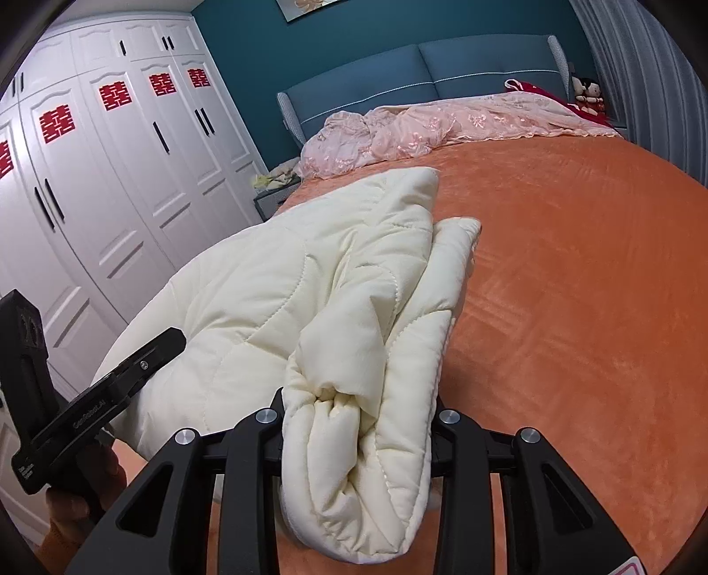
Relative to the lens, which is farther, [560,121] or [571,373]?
[560,121]

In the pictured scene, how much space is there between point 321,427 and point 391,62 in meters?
1.841

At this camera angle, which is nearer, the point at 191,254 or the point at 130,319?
the point at 130,319

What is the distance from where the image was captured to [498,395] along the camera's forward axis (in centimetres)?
23.6

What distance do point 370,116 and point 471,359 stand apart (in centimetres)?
136.1

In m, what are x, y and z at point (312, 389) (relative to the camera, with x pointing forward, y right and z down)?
(0.076, -0.012, 0.027)

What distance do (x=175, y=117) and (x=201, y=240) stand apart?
81.8cm

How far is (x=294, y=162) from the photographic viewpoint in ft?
5.442

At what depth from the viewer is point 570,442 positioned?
0.164 metres

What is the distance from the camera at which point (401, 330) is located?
90mm

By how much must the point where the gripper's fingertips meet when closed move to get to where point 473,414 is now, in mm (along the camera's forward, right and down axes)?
(103, 113, 77)

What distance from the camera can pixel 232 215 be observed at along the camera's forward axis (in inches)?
62.85

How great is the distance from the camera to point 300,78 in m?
1.372

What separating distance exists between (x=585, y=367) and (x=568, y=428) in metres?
0.072

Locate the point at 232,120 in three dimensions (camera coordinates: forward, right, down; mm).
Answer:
(1596, -925, -1326)

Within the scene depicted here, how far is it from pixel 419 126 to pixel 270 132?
48.32 inches

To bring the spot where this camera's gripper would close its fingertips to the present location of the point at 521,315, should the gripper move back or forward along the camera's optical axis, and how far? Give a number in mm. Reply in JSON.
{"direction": "forward", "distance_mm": 164}

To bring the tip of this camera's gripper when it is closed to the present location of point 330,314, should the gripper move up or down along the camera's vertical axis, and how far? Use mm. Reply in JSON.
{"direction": "up", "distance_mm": 31}

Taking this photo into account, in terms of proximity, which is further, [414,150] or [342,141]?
[342,141]

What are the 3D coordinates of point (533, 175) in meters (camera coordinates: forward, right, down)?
(0.566, 0.473, -0.324)

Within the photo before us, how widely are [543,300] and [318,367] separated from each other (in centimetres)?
33.1

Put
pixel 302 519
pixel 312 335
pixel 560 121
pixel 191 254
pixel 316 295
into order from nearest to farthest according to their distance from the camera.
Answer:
pixel 302 519
pixel 312 335
pixel 316 295
pixel 560 121
pixel 191 254

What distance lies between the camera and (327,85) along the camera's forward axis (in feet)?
4.379

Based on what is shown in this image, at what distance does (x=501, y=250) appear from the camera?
39.6 centimetres

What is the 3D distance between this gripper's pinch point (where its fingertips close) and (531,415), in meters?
0.196

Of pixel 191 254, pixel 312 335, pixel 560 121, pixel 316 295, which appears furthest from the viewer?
pixel 191 254

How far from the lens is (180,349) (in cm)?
13.9
